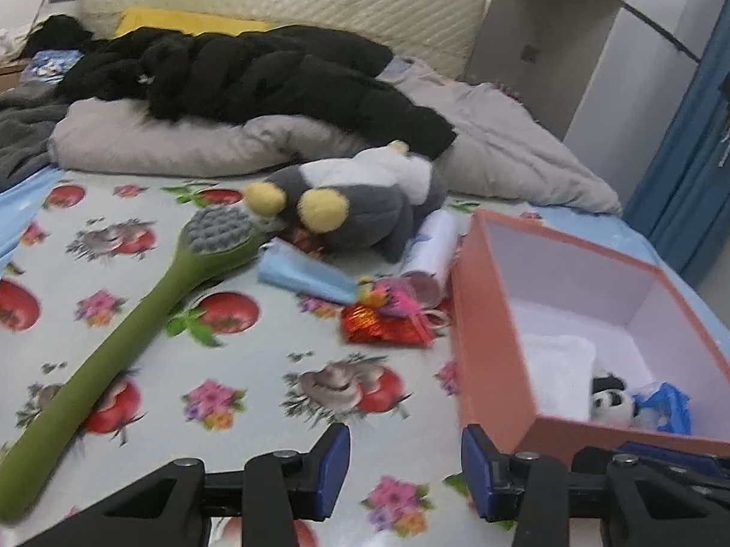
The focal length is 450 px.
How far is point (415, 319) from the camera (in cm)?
51.3
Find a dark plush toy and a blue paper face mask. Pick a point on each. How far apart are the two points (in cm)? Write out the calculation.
Dark plush toy: pixel (372, 198), depth: about 52.6 cm
Blue paper face mask: pixel (286, 266), depth: about 50.5 cm
Gap in the image plane: about 13.0 cm
Depth gap = 52.6 - 50.5 = 2.1 cm
Total distance = sqrt(gap in the image plane^2 + depth gap^2) = sqrt(13.0^2 + 2.1^2) = 13.2 cm
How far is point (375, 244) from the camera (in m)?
0.620
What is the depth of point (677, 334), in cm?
53.5
